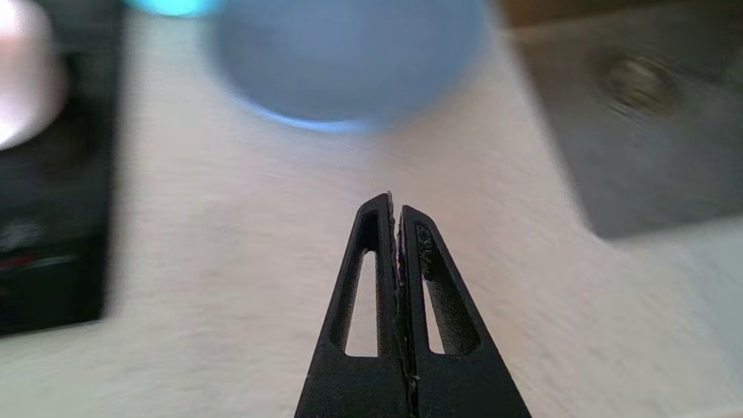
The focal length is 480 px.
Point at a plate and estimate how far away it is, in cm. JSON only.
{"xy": [347, 43], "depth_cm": 38.3}
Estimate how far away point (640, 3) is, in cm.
66.0
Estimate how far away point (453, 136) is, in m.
0.33
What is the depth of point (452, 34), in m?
0.35
